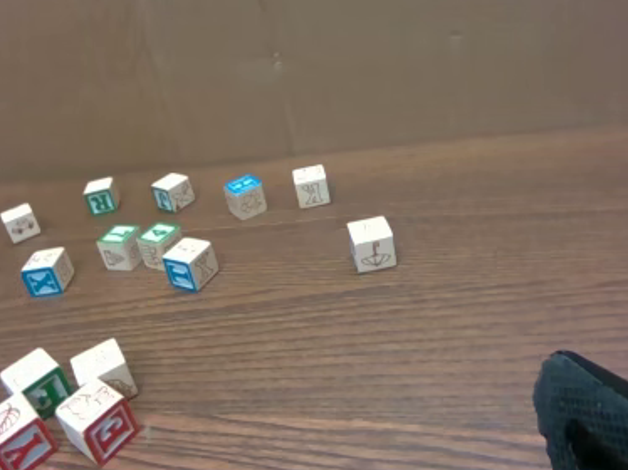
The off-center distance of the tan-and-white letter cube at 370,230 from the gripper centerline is 6.9 centimetres to the right.
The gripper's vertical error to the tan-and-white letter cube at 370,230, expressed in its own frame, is 14.0 centimetres down.
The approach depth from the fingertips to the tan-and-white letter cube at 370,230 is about 29.3 centimetres.
